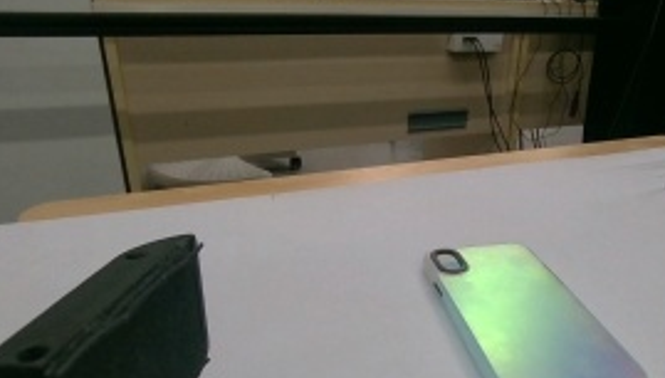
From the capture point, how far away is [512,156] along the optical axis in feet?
2.03

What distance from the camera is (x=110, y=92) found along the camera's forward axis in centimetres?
135.5

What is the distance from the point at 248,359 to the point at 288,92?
4.235ft

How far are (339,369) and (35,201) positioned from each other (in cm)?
133.2

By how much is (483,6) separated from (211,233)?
1294 millimetres

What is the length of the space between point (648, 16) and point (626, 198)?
1064 mm

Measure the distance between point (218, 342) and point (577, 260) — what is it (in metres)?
0.24

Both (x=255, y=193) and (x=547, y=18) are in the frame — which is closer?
(x=255, y=193)

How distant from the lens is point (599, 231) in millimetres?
394

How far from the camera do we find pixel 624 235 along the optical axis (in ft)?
1.26

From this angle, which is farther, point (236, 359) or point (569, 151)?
point (569, 151)

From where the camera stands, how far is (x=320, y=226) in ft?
1.35

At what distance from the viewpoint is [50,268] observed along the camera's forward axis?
14.02 inches

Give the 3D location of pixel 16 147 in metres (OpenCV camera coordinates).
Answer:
(-0.720, -0.093, 1.328)

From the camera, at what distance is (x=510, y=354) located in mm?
246

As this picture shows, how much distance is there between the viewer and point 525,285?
1.000 feet

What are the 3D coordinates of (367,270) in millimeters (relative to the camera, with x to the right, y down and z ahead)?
(23, 53, 346)

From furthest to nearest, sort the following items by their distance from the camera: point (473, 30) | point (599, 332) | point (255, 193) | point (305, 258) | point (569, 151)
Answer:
point (473, 30) → point (569, 151) → point (255, 193) → point (305, 258) → point (599, 332)

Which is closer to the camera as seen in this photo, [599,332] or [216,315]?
[599,332]

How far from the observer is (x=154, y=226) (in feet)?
1.36

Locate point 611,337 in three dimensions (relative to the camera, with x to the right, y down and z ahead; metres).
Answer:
(0.143, 0.076, 0.256)

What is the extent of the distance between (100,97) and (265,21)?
1.601 feet

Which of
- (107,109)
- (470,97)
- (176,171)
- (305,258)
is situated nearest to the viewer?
(305,258)
